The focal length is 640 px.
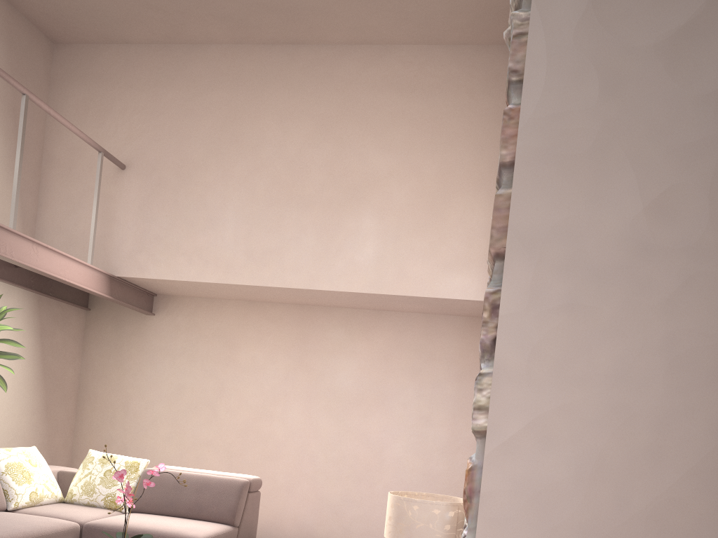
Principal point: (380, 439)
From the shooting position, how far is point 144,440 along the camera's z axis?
6208mm

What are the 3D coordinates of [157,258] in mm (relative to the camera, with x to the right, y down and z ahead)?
(-1920, -1555, 5468)

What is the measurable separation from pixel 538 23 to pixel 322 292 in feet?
16.2

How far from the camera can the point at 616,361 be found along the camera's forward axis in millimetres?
503

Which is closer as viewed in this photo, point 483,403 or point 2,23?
point 483,403

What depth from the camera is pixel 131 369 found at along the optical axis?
6.24 metres

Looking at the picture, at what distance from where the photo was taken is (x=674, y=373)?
0.50 metres

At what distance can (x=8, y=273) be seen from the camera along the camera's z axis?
525 centimetres

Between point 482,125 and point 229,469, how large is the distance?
372 centimetres

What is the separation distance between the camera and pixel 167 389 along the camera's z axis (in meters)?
6.18

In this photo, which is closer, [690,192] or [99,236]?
[690,192]

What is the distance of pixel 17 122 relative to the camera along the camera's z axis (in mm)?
5331

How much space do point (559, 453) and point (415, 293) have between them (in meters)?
4.75

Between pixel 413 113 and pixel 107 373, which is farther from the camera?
pixel 107 373

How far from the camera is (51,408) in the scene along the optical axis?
5.97m

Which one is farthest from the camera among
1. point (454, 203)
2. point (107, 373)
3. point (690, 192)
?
point (107, 373)

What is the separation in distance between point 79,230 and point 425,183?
10.0ft

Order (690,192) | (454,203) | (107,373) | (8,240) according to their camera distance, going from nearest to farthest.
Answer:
(690,192), (8,240), (454,203), (107,373)

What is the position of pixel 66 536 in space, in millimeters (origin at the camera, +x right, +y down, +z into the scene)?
(-1859, 578, 3760)

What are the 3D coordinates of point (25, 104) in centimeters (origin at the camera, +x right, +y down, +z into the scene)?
(-243, -228, 434)

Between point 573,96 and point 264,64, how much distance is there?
225 inches

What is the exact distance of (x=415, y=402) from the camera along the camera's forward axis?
5.78 meters

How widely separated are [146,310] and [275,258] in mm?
1616
